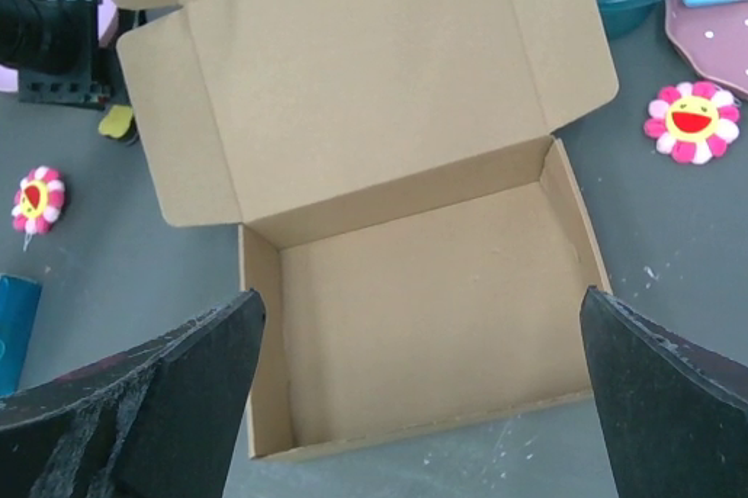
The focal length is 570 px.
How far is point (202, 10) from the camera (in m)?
0.45
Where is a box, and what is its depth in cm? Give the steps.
Position in the image: (382, 42)
Endpoints: (162, 209), (615, 87)
Span in the image = √((615 − 162)² + (209 − 87)²) = 469 px
Real span ≈ 35.5 cm
Depth = focal length × real span / span in the image = 570 × 35.5 / 469 = 43.1 cm
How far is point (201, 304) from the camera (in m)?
0.51
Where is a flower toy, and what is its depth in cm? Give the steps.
Position in the image: (39, 195)
Endpoints: (26, 238), (50, 168)
Span in the image = √((50 − 26)² + (238 − 168)²) = 74 px
Real span ≈ 7.5 cm
Depth = focal length × real span / span in the image = 570 × 7.5 / 74 = 57.8 cm
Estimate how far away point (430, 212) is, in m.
0.49
